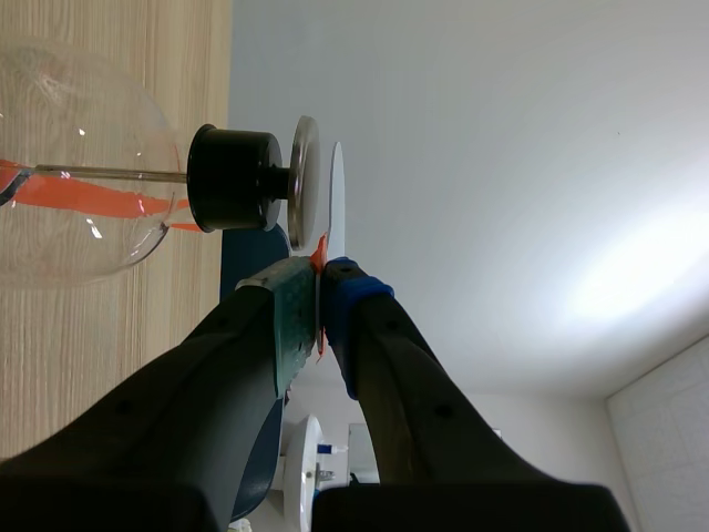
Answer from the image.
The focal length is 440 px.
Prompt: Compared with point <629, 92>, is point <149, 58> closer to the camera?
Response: Yep.

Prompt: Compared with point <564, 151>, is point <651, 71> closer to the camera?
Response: Yep.

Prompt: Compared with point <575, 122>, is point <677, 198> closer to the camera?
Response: Nope.

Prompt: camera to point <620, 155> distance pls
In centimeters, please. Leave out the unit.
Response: 111.1

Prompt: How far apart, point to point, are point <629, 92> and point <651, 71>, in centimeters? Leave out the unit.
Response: 5.5

